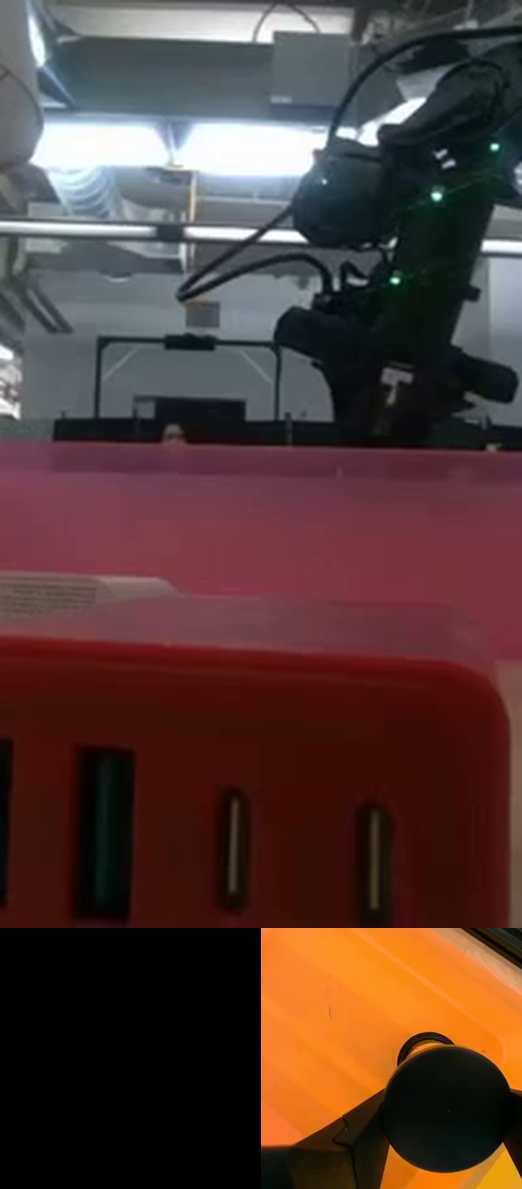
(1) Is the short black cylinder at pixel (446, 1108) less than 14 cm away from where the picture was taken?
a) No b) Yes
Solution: b) Yes
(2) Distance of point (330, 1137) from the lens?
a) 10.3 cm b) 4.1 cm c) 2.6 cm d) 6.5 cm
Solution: d) 6.5 cm
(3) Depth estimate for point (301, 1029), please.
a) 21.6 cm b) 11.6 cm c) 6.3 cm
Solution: a) 21.6 cm
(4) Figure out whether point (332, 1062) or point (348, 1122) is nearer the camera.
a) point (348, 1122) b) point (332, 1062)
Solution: a) point (348, 1122)
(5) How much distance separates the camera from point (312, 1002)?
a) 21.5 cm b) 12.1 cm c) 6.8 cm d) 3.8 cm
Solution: a) 21.5 cm
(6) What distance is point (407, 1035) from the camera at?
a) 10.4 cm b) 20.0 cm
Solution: b) 20.0 cm
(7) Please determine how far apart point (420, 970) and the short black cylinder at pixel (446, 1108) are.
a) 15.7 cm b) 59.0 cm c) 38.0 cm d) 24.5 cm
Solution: a) 15.7 cm
